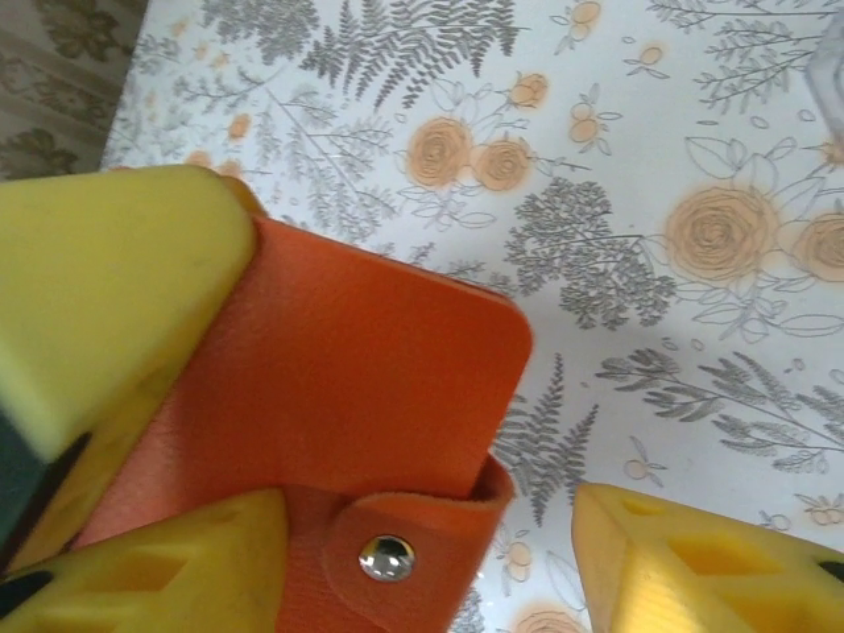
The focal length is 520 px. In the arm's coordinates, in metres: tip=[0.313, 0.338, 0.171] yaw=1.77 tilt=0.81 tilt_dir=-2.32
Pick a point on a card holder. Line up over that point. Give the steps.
Card holder: at (344, 383)
Going straight down, the gripper lands at: (432, 512)
Error right in the picture ~ -0.003 m
Error up in the picture ~ 0.023 m
Picture right, in the arm's axes = (cos(yaw), sin(yaw)) = (cos(1.77), sin(1.77)) = (-0.198, 0.980)
Picture up, in the arm's axes = (-sin(yaw), cos(yaw)) = (-0.980, -0.198)
Move = error right * picture right + error up * picture up = -0.003 * (-0.198, 0.980) + 0.023 * (-0.980, -0.198) = (-0.022, -0.007) m
Target = tip + move = (0.313, 0.338) + (-0.022, -0.007) = (0.291, 0.331) m
Length of the move = sqrt((-0.022)**2 + (-0.007)**2) = 0.023 m
Lined up to begin with (within 0.02 m)? 0.023 >= 0.02, so no
